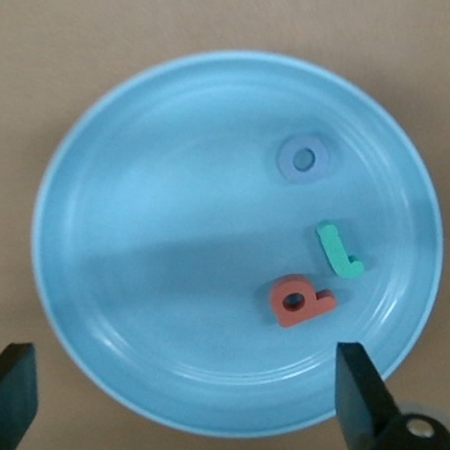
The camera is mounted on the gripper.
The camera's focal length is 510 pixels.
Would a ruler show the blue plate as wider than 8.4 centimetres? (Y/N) Y.
